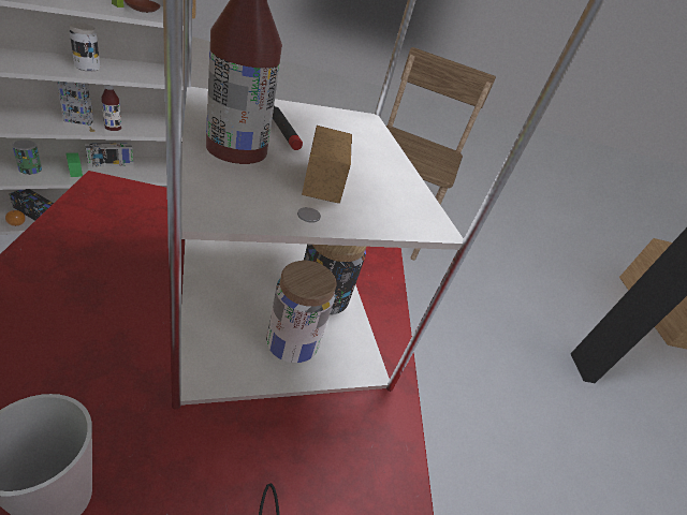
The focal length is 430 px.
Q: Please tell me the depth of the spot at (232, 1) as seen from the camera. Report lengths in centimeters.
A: 34.0 cm
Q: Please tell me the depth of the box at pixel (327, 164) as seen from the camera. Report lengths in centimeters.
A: 37.2 cm
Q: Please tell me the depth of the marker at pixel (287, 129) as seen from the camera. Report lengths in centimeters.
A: 46.6 cm
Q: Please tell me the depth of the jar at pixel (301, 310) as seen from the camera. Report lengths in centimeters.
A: 46.5 cm
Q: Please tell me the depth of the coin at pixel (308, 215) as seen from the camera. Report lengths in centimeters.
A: 36.7 cm
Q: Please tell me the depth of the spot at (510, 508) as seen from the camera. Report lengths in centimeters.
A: 131.4 cm
